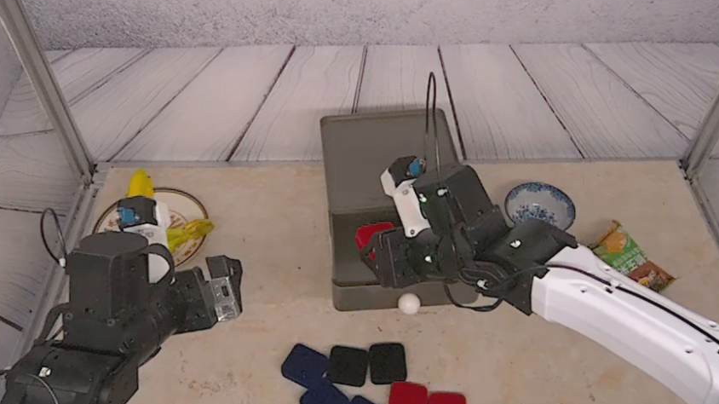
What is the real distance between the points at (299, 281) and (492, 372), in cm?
34.6
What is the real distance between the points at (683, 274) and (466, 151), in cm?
43.8
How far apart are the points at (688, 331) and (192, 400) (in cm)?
68.5
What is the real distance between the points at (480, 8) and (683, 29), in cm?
34.3
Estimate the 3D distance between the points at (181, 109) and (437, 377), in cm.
65.8
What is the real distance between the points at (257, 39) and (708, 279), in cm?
84.9
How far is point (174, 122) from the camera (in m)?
1.204
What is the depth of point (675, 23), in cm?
104.9
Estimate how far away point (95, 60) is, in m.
1.097
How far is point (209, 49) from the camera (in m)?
1.087
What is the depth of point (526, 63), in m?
1.114
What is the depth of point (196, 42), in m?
1.078
